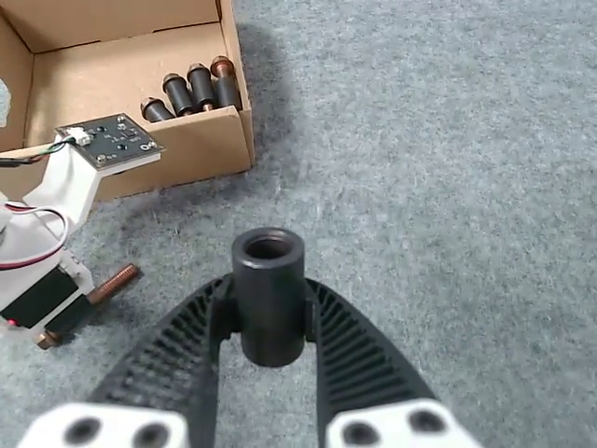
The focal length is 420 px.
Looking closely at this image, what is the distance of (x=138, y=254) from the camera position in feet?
0.968

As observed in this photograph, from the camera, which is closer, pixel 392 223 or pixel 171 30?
pixel 392 223

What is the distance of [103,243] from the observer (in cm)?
30.1

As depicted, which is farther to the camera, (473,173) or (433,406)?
(473,173)

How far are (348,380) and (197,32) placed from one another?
1.244 ft

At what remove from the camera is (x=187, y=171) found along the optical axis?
0.996 ft

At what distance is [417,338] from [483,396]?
0.045m

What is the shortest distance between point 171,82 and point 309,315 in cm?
28.2

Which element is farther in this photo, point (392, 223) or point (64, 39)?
point (64, 39)

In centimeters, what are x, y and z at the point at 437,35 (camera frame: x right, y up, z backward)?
(12.3, 15.5, -36.0)

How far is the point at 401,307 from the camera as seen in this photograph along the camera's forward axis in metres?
0.262

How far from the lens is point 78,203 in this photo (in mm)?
217

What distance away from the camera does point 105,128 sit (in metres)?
0.235

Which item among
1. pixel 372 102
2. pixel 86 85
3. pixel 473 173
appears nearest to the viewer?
pixel 473 173

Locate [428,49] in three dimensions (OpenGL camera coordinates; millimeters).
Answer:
(113, 141, -354)

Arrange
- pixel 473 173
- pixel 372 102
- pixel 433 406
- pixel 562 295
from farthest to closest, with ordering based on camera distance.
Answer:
pixel 372 102, pixel 473 173, pixel 562 295, pixel 433 406

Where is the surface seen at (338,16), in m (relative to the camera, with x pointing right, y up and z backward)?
(0.041, 0.182, -0.382)

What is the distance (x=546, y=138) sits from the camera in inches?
12.08

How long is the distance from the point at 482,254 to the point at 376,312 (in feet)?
0.261

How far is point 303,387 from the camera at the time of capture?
24.7 centimetres

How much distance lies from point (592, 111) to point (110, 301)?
0.370 meters

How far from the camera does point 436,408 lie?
80mm

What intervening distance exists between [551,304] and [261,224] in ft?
0.618
